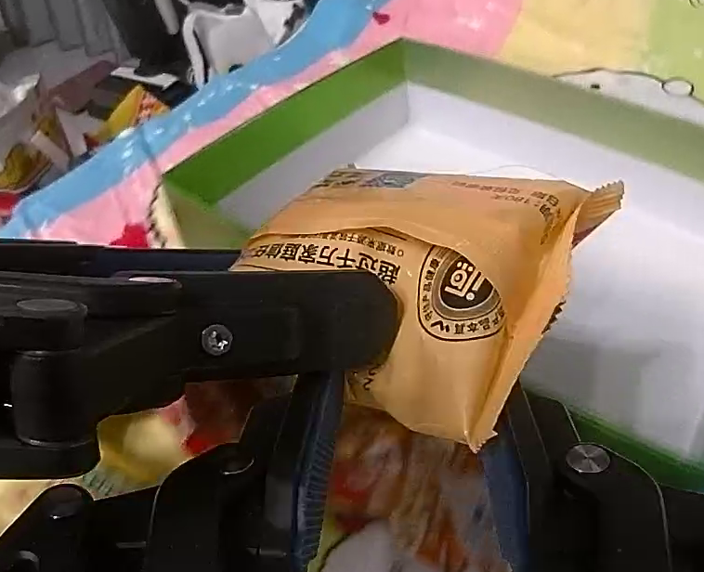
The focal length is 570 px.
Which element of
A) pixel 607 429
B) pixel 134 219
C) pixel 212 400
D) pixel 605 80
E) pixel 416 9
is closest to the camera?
pixel 607 429

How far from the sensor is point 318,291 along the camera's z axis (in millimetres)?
99

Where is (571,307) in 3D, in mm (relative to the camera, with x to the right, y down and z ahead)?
(112, 13, 280)

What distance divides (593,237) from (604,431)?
0.18m

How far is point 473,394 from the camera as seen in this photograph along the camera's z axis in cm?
9.7

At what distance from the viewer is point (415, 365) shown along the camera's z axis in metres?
0.11

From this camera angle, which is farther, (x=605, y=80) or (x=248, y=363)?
(x=605, y=80)

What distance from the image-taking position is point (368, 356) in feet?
0.35

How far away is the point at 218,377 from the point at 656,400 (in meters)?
0.22

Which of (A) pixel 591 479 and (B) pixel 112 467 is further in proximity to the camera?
(B) pixel 112 467

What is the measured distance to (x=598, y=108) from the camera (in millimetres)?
298

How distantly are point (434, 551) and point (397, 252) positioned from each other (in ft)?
0.47

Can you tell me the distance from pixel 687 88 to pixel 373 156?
28.3 centimetres

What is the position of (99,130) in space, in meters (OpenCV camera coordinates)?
(-0.524, -0.301, 1.069)

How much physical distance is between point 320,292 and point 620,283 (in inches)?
9.41

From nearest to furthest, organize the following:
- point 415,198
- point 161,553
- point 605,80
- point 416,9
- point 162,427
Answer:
point 161,553, point 415,198, point 162,427, point 605,80, point 416,9

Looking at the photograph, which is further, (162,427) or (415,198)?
(162,427)

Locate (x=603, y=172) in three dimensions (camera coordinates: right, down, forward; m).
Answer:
(0.154, -0.067, 0.323)

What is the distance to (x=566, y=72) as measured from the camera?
450 millimetres

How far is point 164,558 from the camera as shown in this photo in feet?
0.21

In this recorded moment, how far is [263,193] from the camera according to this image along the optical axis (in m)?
0.34

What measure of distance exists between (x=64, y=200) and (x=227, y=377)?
34.2 centimetres

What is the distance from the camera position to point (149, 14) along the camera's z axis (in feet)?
4.01
